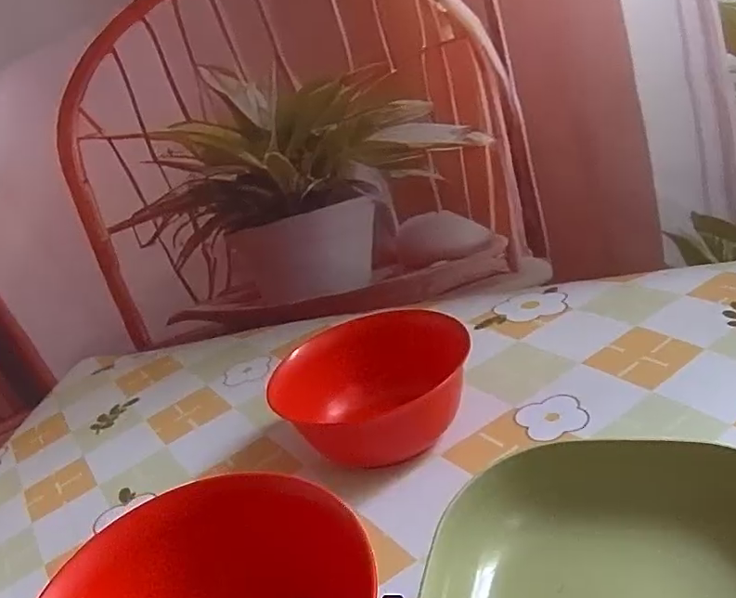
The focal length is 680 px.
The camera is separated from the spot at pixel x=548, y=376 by 41.5 cm.
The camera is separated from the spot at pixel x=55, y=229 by 64.2 cm.
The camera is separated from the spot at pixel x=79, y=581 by 18.1 cm.
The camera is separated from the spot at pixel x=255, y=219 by 65.6 cm.
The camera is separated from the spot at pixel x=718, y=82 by 56.2 cm.
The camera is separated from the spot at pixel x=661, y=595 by 22.6 cm.
